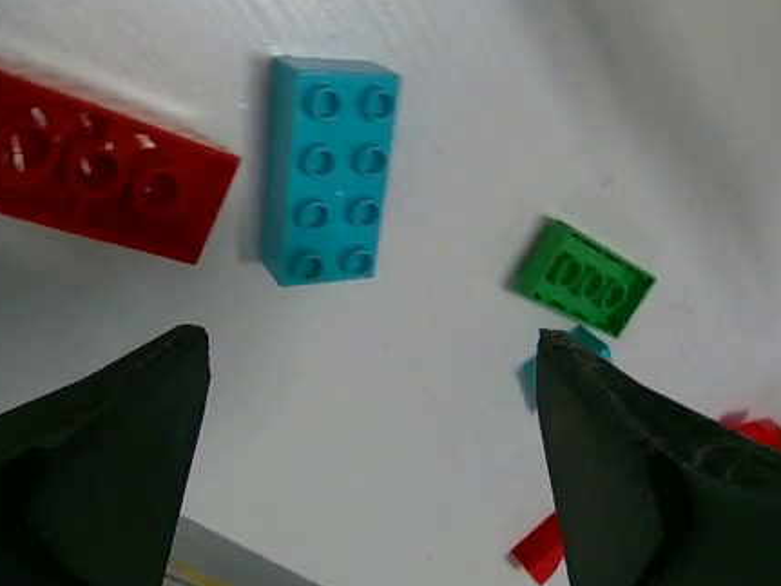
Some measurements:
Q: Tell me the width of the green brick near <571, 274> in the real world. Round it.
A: Approx. 3 cm
